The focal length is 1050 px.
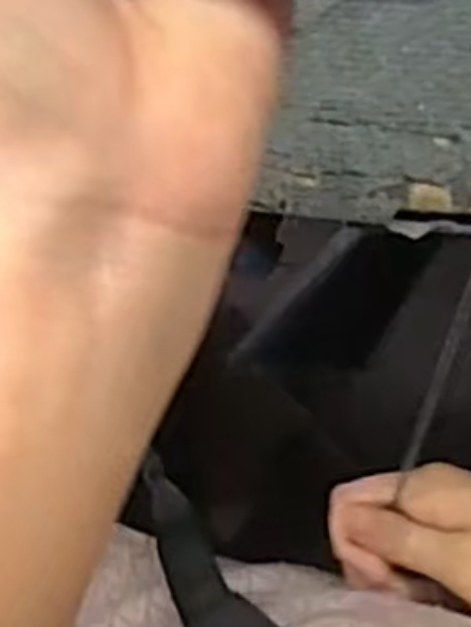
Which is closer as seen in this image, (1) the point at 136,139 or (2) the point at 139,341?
(1) the point at 136,139

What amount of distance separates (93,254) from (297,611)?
0.879 ft

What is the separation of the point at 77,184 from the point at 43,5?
31 millimetres

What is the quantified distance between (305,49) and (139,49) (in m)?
0.251

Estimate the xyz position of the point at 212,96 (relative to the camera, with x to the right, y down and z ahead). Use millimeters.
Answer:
(-4, -39, 185)

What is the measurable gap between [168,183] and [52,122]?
0.024 meters

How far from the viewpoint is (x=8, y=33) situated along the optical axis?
0.555 feet

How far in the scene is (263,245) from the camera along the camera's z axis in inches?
43.72

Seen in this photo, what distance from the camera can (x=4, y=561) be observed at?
23.7 centimetres

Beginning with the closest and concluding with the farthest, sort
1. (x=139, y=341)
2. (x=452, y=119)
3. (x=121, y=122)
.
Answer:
(x=121, y=122) → (x=139, y=341) → (x=452, y=119)

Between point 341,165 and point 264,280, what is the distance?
69.2 centimetres

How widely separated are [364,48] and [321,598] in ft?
0.730

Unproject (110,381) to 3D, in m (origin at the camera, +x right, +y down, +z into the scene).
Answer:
(-0.025, 0.014, 0.212)

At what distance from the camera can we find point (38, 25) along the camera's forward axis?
0.560 ft

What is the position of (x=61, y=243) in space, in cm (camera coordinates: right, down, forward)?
(-3.1, -1.3, 18.6)

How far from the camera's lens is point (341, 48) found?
1.391 feet

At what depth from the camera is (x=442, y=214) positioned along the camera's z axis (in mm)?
437

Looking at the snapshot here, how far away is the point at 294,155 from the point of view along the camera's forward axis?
425 mm

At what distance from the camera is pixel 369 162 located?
42.8cm

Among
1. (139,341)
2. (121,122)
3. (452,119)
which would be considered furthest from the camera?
(452,119)

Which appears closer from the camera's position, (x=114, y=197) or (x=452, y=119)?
(x=114, y=197)

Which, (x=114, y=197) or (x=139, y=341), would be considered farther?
(x=139, y=341)

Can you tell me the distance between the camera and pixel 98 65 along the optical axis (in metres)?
0.176
